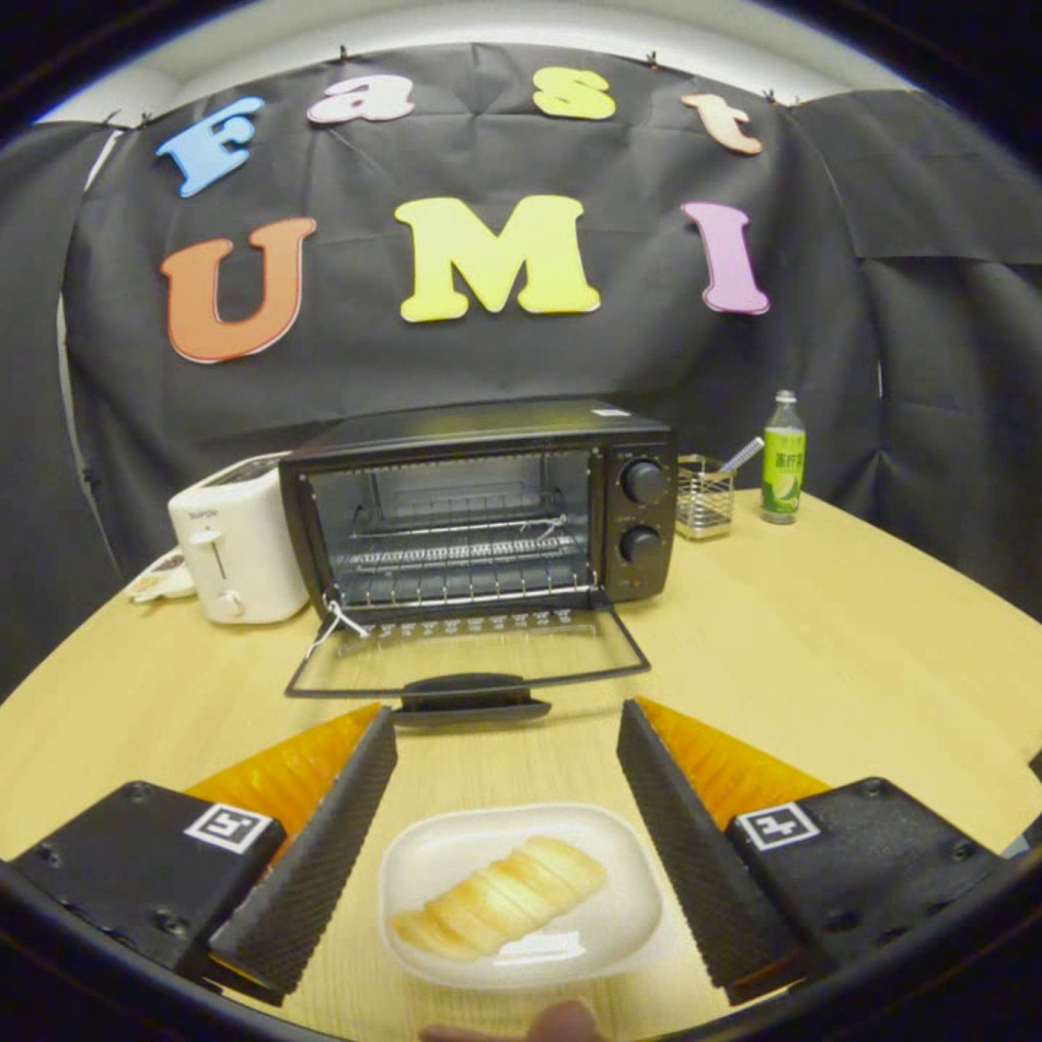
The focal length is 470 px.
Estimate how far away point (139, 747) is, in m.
0.244
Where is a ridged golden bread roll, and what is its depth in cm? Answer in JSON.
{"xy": [527, 887], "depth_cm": 15.2}
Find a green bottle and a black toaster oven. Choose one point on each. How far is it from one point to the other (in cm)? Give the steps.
Green bottle: pixel (783, 439), depth ≈ 54.7 cm
Black toaster oven: pixel (481, 515), depth ≈ 54.2 cm
Difference across the image ≈ 41.8 cm
Depth difference = 54.7 - 54.2 = 0.5 cm
Straight-line distance = √(difference across the image² + depth difference²) = √(41.8² + 0.5²) = 41.8 cm
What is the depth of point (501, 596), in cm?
40.9
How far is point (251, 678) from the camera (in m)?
0.340
